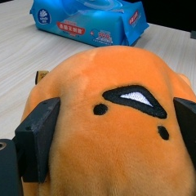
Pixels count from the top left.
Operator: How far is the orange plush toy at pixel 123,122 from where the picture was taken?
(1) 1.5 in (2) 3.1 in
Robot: 2
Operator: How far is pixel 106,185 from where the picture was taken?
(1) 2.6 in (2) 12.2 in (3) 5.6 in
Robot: 1
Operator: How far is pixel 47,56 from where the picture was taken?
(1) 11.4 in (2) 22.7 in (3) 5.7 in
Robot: 1
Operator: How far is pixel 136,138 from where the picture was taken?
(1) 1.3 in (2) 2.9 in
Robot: 2
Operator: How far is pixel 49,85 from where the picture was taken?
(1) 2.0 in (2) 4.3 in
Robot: 2
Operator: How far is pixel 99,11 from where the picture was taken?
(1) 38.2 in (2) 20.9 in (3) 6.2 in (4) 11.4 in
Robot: 4
